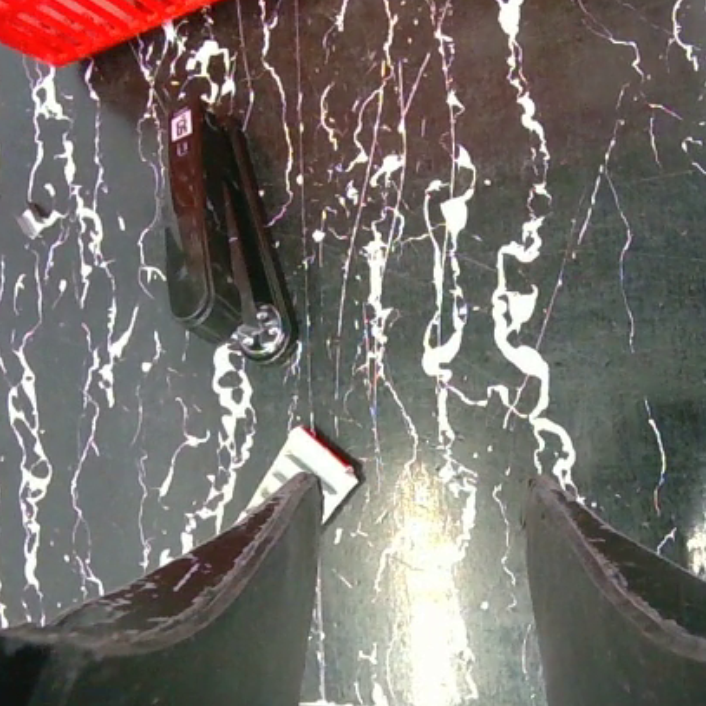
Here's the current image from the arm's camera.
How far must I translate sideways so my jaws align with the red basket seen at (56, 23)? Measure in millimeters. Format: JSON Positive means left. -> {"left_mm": 221}
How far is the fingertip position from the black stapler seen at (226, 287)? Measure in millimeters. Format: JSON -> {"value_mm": 222}
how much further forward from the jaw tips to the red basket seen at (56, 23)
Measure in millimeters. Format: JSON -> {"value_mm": 353}
